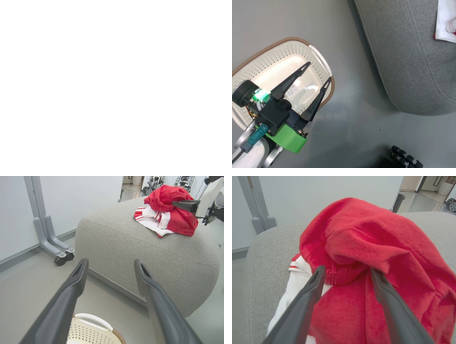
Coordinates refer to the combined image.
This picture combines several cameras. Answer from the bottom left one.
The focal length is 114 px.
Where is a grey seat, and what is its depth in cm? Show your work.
Pixel: (145, 253)
Opposite edges: (79, 221), (216, 283)
Span in pixels = sqrt((216 - 79)^2 + (283 - 221)^2) = 150 px
Physical span: about 51.7 cm
Depth = focal length * physical span / span in pixels = 114 * 51.7 / 150 = 39.3 cm
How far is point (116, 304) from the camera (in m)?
0.537
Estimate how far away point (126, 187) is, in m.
4.168
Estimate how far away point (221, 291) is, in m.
0.678
